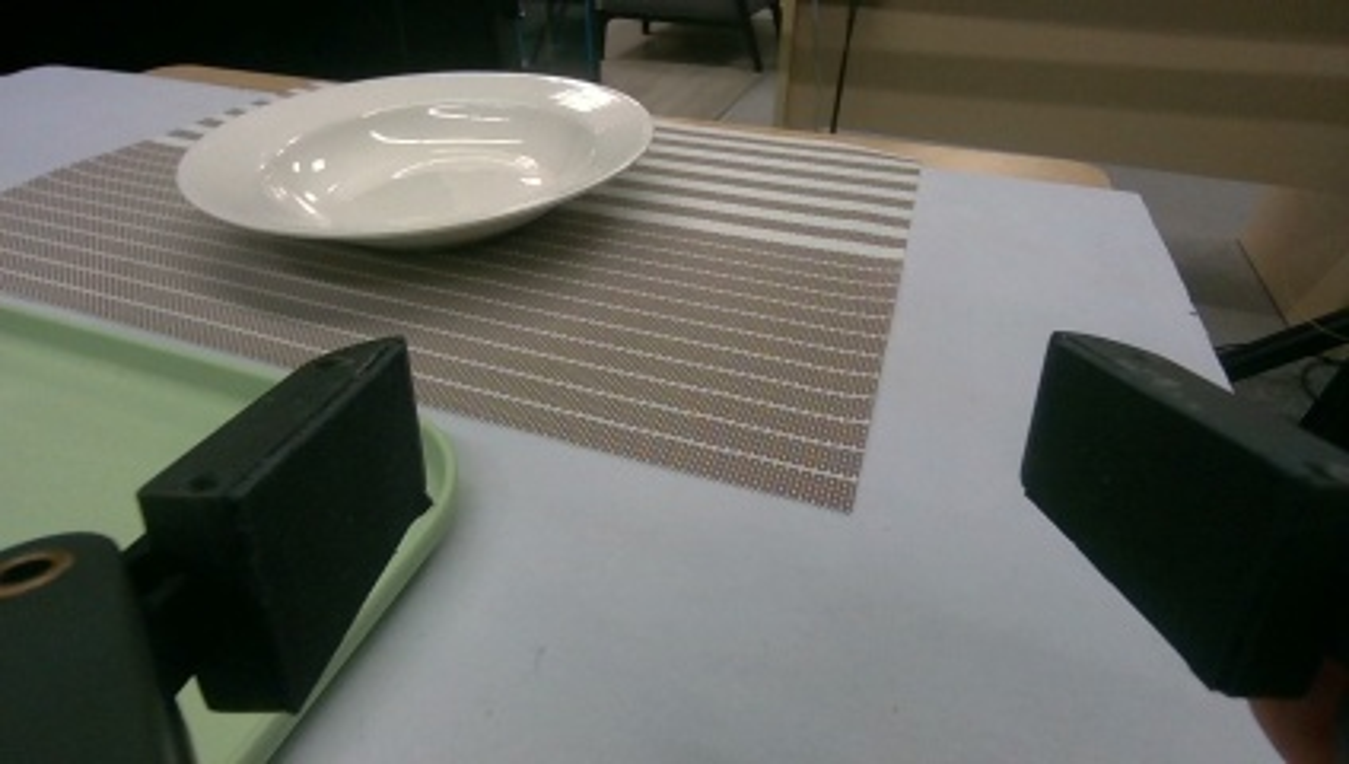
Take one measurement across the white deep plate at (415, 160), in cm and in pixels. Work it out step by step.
Physical span ≈ 19.9 cm
Opposite edges: (182, 160), (634, 160)
Span in pixels = 634 − 182 = 452 px
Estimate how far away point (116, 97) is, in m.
0.497
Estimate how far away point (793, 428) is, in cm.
21.9
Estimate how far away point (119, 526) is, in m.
0.183
